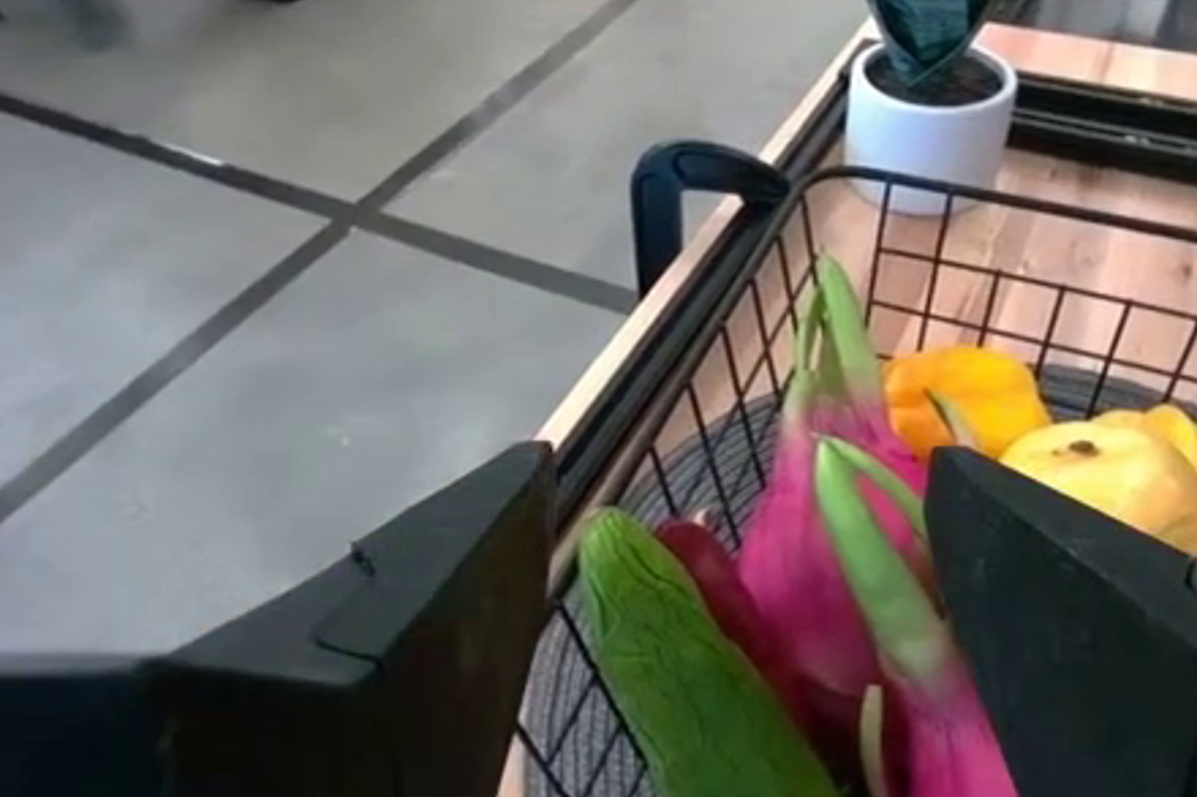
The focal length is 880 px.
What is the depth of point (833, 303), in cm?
35.0
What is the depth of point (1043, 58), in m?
0.655
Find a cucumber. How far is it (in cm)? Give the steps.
Pixel: (735, 762)
Opposite edges: (630, 725), (738, 651)
Size in the image = √((738 − 630)² + (725 − 651)²) = 131 px
Physical size ≈ 3.4 cm
Distance from the camera = focal length × physical size ÷ size in the image = 880 × 3.4 ÷ 131 = 22.8 cm
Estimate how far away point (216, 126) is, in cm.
232.1
